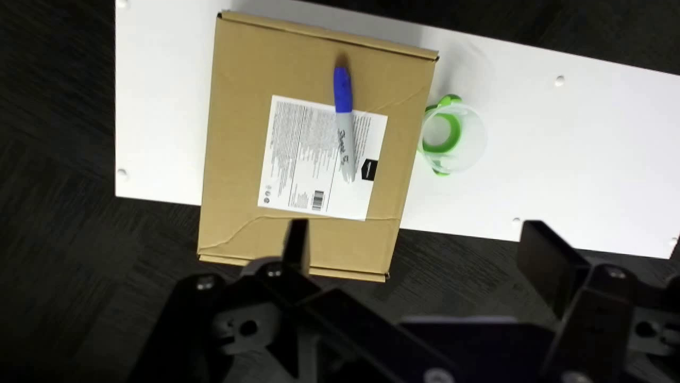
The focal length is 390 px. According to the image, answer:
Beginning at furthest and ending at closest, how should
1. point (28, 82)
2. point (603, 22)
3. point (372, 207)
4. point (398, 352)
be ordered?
point (603, 22)
point (28, 82)
point (372, 207)
point (398, 352)

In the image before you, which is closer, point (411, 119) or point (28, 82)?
point (411, 119)

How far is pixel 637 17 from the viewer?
118.5cm

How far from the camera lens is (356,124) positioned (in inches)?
18.48

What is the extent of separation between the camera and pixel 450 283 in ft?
4.453

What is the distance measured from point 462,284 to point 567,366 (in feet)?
4.519

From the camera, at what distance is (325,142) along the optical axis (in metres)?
0.472

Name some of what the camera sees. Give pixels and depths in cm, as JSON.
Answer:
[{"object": "table", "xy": [574, 155], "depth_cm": 60.1}, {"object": "marker", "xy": [345, 126], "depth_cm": 45.2}, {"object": "cardboard box", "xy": [239, 149], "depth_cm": 46.2}]

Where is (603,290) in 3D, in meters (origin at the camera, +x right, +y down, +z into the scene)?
(0.071, 0.026, 0.105)

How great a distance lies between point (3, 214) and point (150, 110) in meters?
1.015

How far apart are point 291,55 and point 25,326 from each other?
1442mm

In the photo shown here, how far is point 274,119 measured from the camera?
456 mm

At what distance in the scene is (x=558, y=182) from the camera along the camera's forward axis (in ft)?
2.009

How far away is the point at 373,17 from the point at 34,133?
1087mm

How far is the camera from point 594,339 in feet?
0.269

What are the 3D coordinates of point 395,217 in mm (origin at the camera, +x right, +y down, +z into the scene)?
(69, 32, 511)

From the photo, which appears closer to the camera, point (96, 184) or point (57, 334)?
point (96, 184)

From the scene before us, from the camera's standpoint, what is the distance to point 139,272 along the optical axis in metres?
1.277
